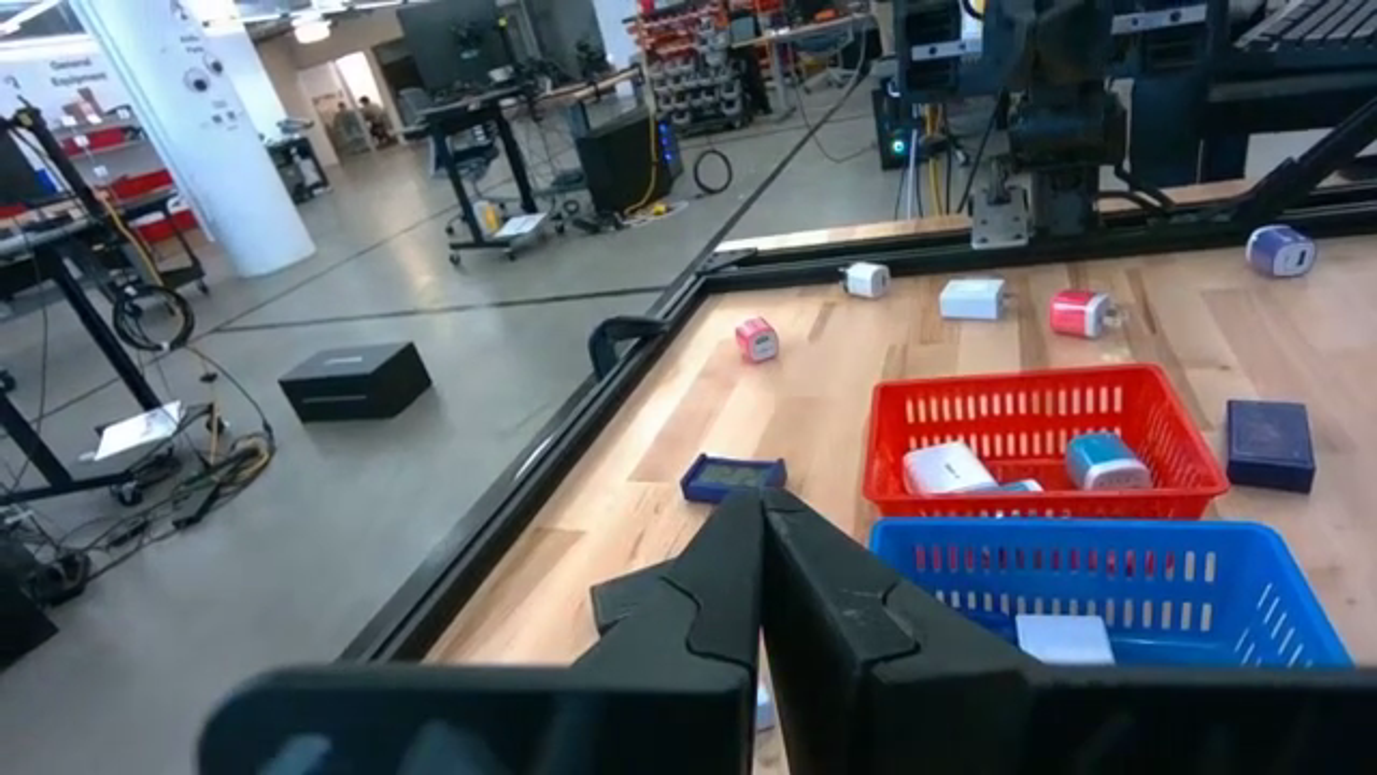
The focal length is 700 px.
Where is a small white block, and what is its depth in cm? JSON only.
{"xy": [1059, 638], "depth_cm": 29.1}
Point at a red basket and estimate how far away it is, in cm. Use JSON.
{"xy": [1016, 416], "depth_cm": 41.0}
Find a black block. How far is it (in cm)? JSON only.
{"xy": [356, 384], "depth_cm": 273.2}
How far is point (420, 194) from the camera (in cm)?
556.7
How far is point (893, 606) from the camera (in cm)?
6.8
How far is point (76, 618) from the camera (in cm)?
204.7
